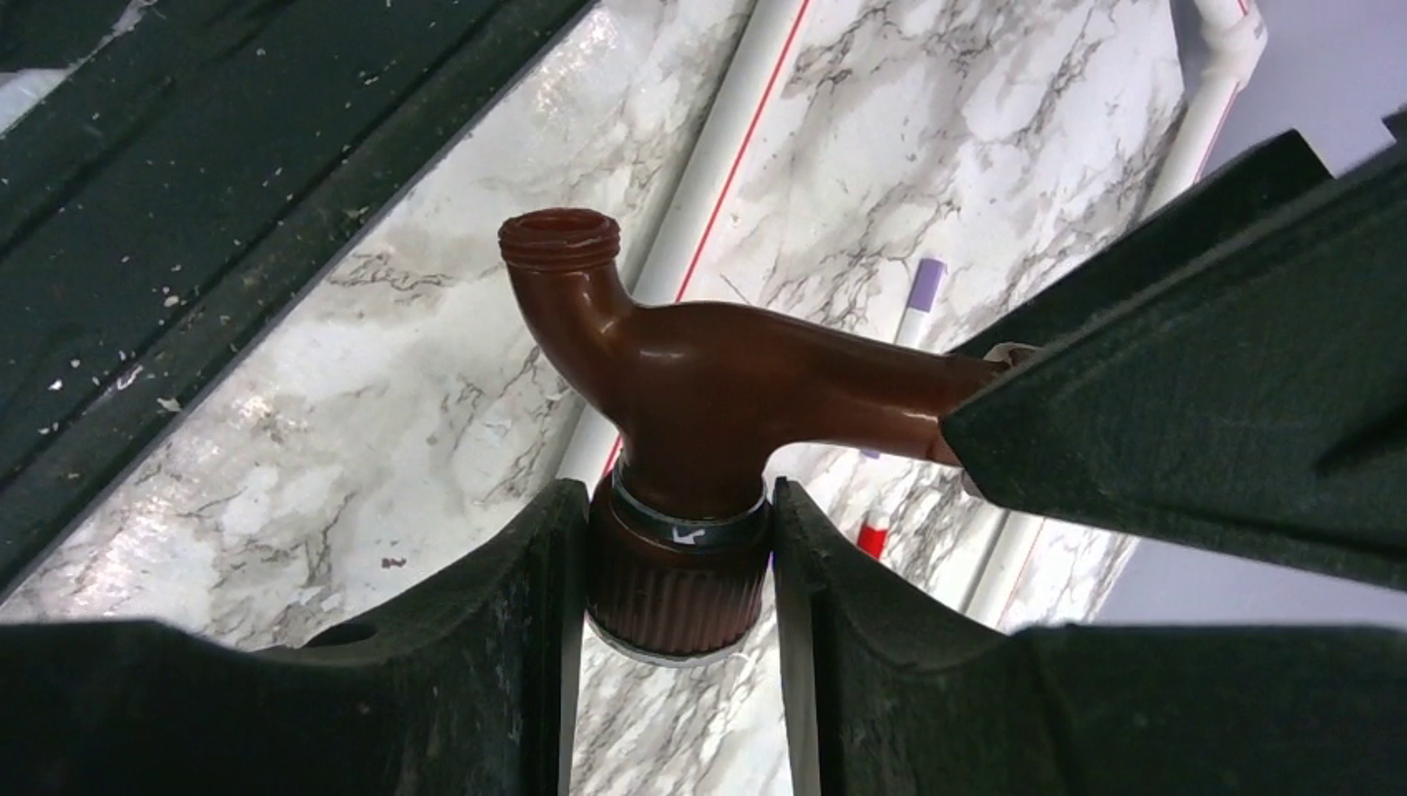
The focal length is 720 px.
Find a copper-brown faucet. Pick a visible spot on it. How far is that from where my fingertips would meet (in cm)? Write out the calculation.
Where the fingertips would meet: pixel (682, 493), depth ~ 14.9 cm
Copper-brown faucet: pixel (720, 382), depth ~ 11.7 cm
Ahead = object depth - fingertip depth = 11.7 - 14.9 = -3.2 cm
Right of the fingertips ~ 0.7 cm
Down from the fingertips ~ -2.2 cm
Total distance = sqrt(ahead**2 + right**2 + down**2) = sqrt((-3.2)**2 + 0.7**2 + (-2.2)**2) = 3.9 cm
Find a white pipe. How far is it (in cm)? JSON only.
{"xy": [764, 45], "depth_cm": 30.2}
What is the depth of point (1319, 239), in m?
0.064
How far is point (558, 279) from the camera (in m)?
0.115
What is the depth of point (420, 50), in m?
0.248
